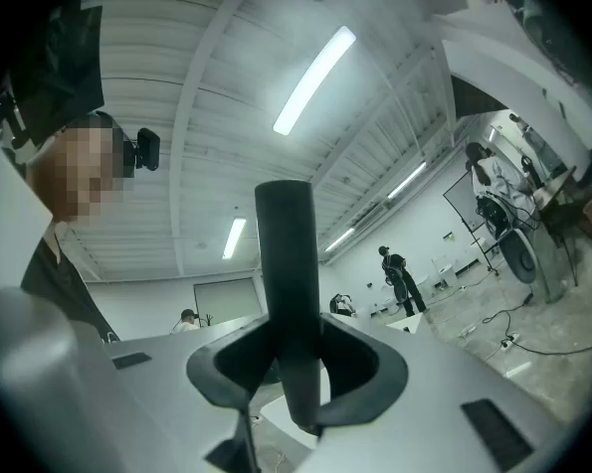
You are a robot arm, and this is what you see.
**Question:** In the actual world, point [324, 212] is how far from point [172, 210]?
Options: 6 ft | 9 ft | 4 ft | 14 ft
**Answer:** 9 ft

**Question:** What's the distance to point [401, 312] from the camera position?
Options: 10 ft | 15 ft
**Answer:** 10 ft

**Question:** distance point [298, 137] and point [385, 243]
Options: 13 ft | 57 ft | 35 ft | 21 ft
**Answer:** 13 ft

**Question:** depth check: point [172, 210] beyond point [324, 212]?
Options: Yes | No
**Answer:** No

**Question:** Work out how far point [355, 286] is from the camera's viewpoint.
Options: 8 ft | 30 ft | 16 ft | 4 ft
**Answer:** 16 ft

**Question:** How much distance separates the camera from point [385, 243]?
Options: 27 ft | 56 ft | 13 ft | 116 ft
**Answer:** 13 ft

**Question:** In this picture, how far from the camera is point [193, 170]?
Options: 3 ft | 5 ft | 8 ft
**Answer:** 5 ft

